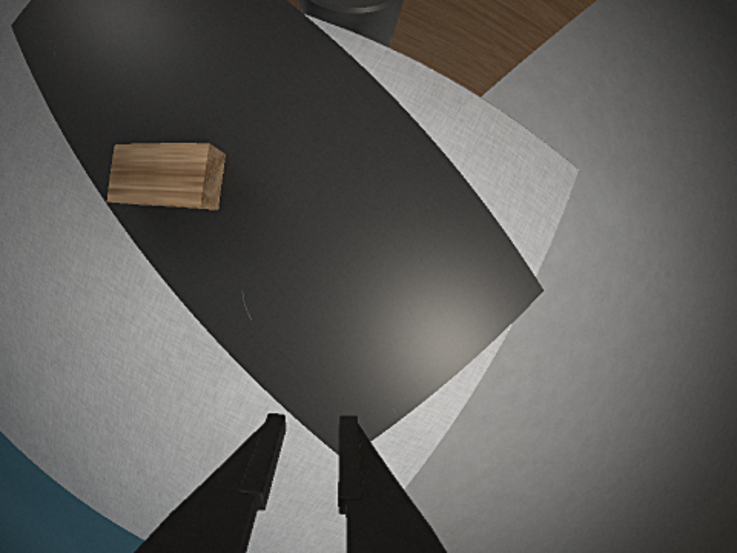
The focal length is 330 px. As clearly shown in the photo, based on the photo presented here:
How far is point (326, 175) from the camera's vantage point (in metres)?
0.23

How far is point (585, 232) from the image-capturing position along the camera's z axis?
0.92 metres

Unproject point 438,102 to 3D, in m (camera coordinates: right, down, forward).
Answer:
(0.054, -0.132, 0.227)

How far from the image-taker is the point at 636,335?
998 mm

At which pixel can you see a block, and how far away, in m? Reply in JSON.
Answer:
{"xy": [166, 175], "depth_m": 0.182}

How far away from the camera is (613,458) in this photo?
3.577 feet

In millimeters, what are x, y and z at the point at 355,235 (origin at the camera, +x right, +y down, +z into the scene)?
(-9, -28, 233)

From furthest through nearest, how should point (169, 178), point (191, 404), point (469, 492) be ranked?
point (469, 492), point (191, 404), point (169, 178)

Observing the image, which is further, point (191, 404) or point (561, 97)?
point (561, 97)

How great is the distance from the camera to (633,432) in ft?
3.55

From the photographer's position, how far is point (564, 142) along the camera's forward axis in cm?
86.8

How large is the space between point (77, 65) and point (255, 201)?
0.810 ft

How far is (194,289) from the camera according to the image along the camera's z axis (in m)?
0.23

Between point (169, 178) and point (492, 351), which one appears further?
point (492, 351)

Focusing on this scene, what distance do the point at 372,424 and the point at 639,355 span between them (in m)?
1.35

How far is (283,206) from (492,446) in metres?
1.10

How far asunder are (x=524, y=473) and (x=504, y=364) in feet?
1.71

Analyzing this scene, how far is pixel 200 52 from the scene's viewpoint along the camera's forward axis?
0.20m
